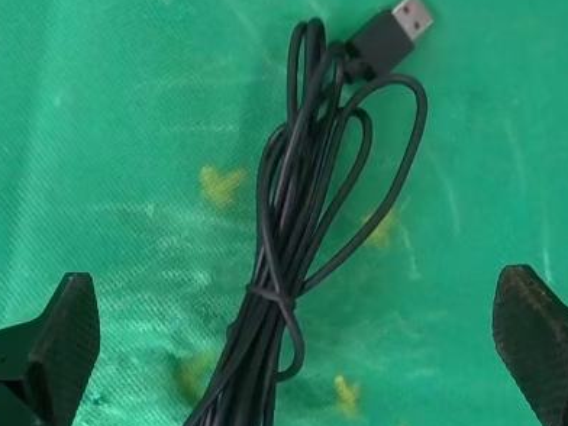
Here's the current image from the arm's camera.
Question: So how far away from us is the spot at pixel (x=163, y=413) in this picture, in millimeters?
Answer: 189 mm.

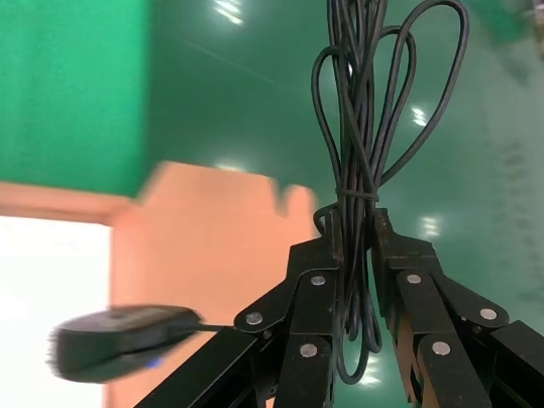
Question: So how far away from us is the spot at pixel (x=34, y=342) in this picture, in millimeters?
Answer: 402 mm.

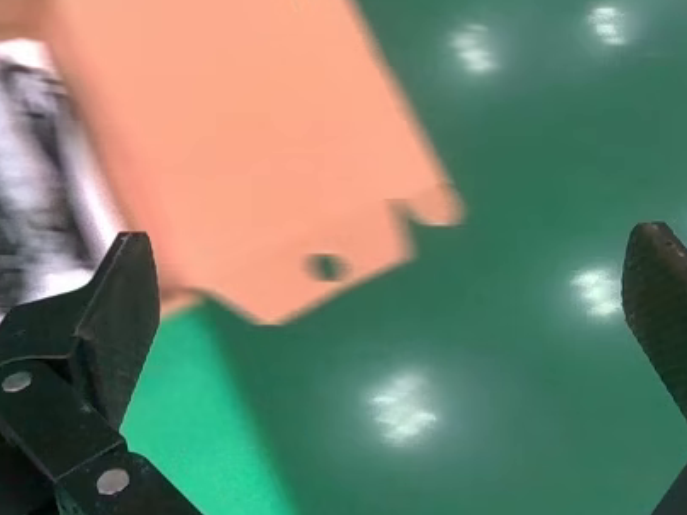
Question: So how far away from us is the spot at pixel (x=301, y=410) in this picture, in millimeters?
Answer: 538 mm.

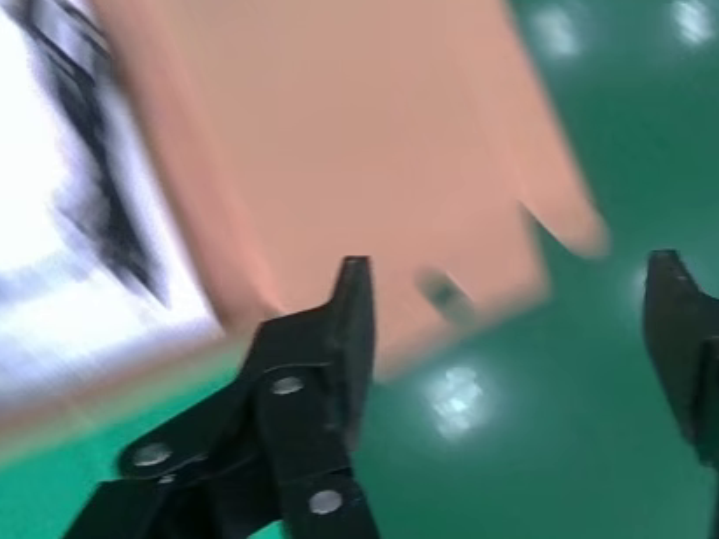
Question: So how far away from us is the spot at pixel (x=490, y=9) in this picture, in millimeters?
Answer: 487 mm.

